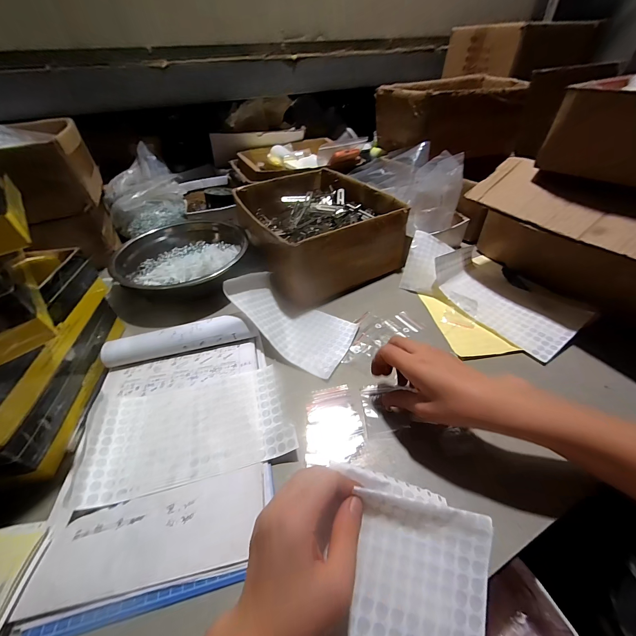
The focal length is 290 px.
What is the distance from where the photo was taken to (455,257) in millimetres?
530

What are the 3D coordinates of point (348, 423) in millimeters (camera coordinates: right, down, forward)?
(37, 130, 353)

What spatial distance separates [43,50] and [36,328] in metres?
0.678

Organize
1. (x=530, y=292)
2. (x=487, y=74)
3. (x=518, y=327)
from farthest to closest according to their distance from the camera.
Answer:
(x=487, y=74) > (x=530, y=292) > (x=518, y=327)

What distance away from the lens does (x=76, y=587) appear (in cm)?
24.4

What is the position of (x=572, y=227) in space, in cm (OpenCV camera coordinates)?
(35.3, -12.5, 39.7)

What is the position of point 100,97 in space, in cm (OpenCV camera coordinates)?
(-47.8, -48.4, 62.9)

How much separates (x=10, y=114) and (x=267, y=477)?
34.06 inches

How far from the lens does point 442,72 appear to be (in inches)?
34.38

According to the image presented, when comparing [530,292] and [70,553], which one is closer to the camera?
[70,553]

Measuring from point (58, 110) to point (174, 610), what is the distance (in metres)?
0.899

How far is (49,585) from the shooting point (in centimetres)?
24.3

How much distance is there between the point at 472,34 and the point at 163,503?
1196 mm

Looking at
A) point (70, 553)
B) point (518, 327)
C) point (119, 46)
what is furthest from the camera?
point (119, 46)

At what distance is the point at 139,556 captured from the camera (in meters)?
0.261

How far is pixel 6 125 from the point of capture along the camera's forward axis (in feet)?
1.901

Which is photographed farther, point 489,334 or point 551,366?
point 489,334

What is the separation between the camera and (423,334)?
0.459 metres

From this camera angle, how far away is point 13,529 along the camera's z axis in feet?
0.891

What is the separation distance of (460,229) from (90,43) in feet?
2.786

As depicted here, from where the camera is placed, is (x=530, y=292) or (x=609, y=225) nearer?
(x=609, y=225)

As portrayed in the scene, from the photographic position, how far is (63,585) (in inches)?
9.61

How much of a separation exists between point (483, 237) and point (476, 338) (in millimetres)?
276
